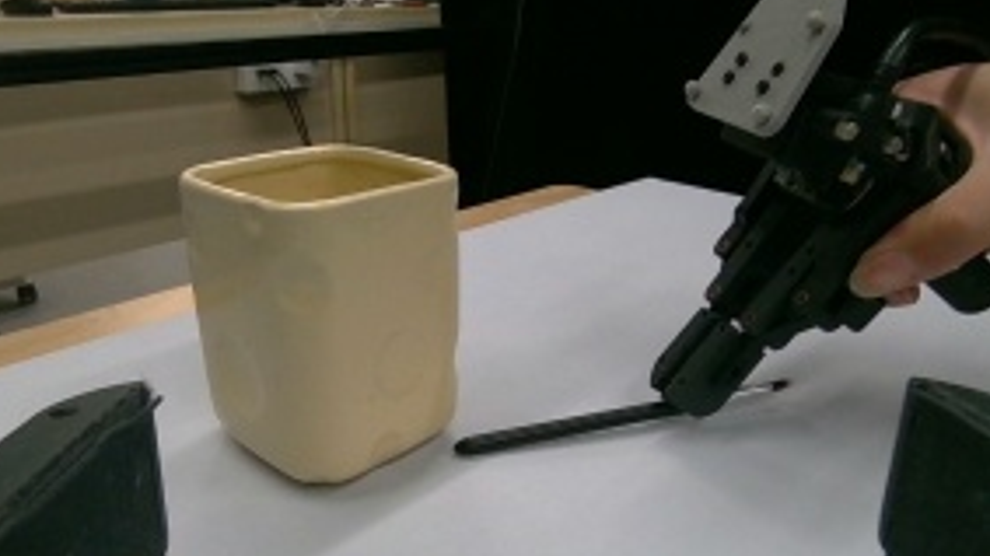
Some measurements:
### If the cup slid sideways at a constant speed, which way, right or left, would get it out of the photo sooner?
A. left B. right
A

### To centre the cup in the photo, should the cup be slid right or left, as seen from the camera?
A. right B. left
A

